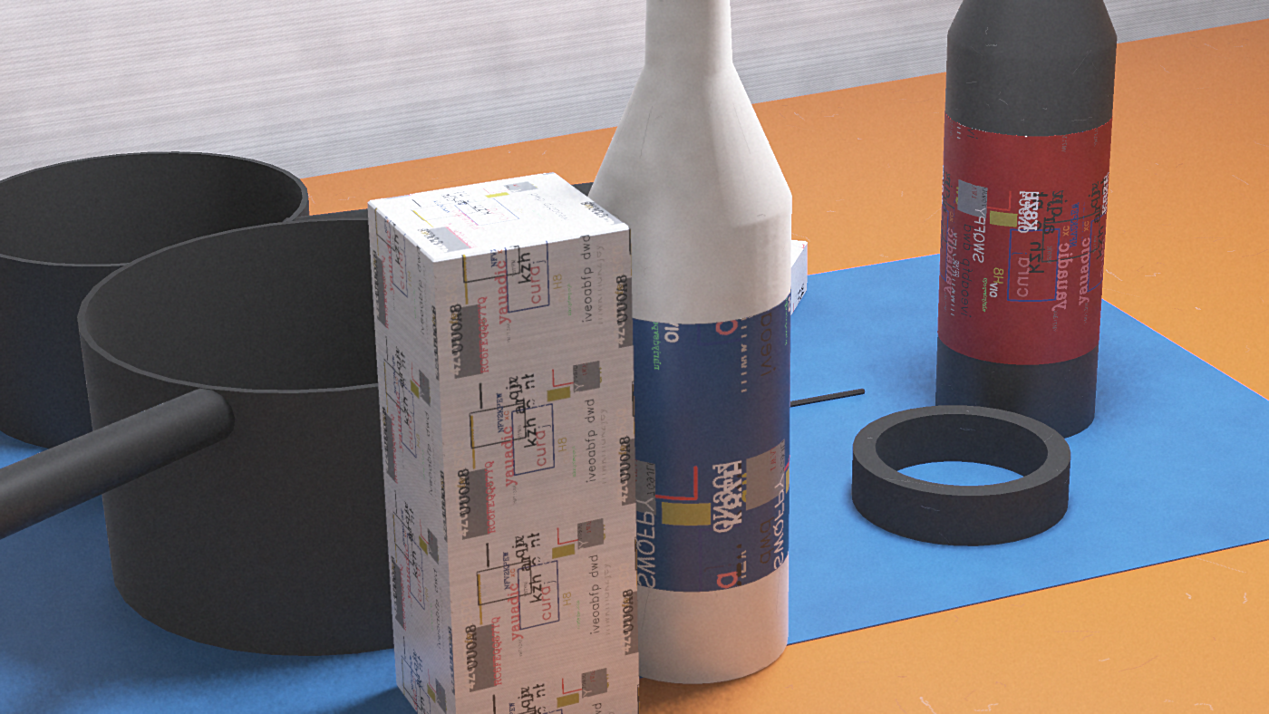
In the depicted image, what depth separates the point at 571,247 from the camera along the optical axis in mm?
853

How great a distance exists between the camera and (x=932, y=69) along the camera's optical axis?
182.5 centimetres

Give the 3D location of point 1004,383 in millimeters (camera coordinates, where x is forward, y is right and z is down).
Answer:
(1155, 171, 12)

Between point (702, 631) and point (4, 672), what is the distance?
27.6 cm

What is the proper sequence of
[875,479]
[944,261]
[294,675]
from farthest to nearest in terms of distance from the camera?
1. [944,261]
2. [875,479]
3. [294,675]

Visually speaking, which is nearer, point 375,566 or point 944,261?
point 375,566

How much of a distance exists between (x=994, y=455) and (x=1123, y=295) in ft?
0.78

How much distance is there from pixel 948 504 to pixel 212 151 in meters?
0.69

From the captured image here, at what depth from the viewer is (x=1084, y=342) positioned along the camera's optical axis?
3.797 feet

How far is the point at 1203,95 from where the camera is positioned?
168.1 cm

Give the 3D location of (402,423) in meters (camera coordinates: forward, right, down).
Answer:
(0.899, -0.084, 0.024)

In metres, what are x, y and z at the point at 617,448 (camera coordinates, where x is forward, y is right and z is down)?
(0.890, -0.006, 0.032)

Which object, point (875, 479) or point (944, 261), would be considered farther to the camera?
point (944, 261)

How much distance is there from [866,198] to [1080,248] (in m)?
0.37

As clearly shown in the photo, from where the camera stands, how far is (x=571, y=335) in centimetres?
86.6

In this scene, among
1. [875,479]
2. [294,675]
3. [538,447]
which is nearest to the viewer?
[538,447]

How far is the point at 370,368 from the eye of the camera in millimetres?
1150

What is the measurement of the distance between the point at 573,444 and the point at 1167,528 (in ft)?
1.07

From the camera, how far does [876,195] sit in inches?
59.10

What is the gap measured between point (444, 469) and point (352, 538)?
0.395 ft

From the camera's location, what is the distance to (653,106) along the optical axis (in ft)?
2.95

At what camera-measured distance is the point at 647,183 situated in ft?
2.94

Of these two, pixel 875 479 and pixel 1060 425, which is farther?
pixel 1060 425
